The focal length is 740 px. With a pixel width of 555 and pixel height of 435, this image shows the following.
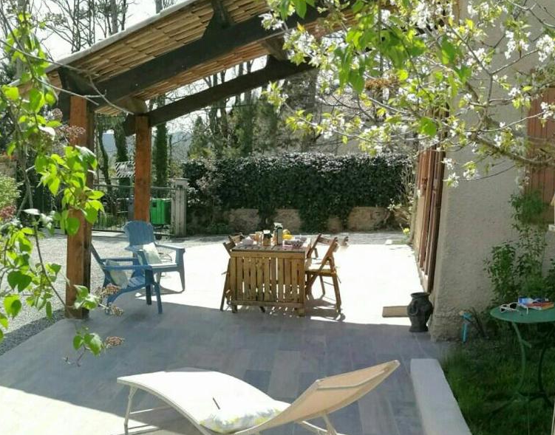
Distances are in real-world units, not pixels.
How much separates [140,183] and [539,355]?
20.3ft

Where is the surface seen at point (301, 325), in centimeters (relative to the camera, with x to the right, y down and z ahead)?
(26, 113, 775)

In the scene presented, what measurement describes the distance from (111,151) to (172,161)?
13.3 ft

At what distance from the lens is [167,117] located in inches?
397

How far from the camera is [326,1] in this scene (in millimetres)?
3832

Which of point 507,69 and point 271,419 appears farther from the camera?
point 507,69

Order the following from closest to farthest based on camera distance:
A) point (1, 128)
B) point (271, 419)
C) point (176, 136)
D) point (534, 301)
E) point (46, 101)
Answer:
point (46, 101), point (271, 419), point (534, 301), point (1, 128), point (176, 136)

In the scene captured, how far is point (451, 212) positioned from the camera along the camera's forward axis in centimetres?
685

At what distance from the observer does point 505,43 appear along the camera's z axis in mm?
6737

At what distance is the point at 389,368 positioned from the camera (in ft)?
12.3

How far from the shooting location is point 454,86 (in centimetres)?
293

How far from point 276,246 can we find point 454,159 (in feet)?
7.81

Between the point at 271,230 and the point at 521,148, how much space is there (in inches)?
511

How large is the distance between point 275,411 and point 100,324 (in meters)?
4.12

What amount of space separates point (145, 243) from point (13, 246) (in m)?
7.42

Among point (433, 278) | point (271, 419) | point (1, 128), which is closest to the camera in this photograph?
point (271, 419)

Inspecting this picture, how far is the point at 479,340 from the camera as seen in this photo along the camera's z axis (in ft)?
21.9

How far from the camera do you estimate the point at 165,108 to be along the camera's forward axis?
10104 mm

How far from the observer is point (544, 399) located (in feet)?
15.1

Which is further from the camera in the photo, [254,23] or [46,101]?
[254,23]

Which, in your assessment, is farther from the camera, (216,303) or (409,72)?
(216,303)

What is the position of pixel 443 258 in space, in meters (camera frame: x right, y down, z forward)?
(1.54, 0.38, 6.90)

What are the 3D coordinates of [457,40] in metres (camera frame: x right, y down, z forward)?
(0.90, -0.88, 3.68)
